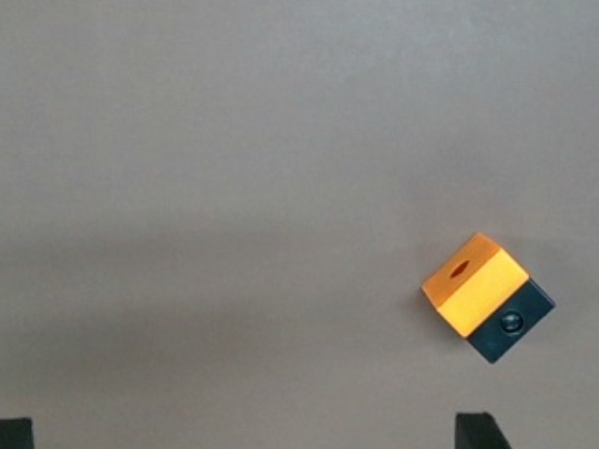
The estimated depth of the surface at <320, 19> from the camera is 602 mm.
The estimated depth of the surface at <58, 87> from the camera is 613 mm.
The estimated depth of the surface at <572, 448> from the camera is 671 mm.
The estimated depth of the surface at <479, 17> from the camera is 601 mm.
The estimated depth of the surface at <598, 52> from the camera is 606 mm.
